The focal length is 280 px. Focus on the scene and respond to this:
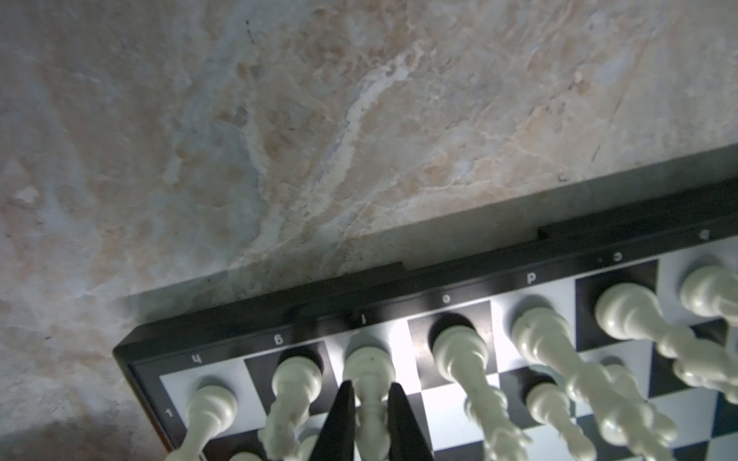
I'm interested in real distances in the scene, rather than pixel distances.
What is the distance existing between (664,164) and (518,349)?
0.295 feet

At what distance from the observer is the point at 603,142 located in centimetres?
10.8

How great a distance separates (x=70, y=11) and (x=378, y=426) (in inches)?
6.01

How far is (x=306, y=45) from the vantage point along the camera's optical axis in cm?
9.5

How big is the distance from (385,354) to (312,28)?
0.11 m

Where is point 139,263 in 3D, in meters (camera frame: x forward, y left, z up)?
(0.112, 0.091, -0.012)

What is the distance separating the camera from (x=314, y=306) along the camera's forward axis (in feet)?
0.34

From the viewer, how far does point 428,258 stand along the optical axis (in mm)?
117

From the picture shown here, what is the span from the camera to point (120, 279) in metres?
0.11

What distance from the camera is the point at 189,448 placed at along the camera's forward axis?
9.0 centimetres

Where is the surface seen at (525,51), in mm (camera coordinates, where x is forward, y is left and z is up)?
(98, -54, 58)

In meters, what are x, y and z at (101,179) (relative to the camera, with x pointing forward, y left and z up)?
(0.103, 0.097, 0.017)

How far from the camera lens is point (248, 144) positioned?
0.334 ft

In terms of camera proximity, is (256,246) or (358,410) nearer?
(358,410)

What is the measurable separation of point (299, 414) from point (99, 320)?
0.10m

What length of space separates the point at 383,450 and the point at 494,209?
8.7 centimetres

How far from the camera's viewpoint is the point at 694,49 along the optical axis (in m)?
0.10

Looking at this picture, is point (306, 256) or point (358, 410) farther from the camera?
point (306, 256)

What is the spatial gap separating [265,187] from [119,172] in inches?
2.04

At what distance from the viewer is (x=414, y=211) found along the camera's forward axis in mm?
111
